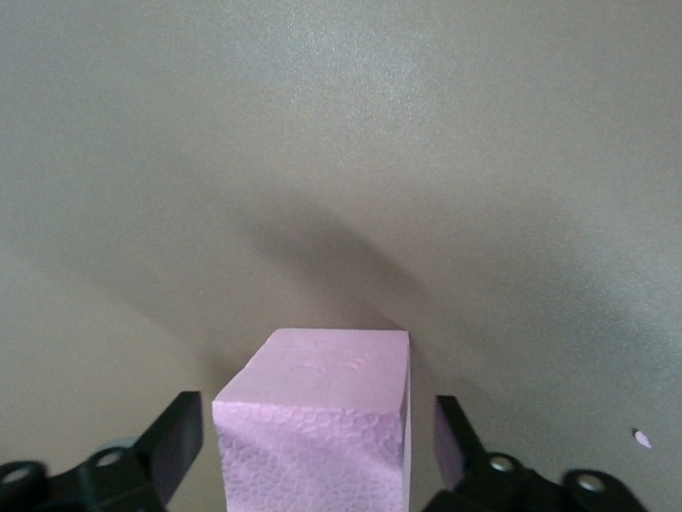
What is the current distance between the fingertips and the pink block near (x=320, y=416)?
around 0.049 meters
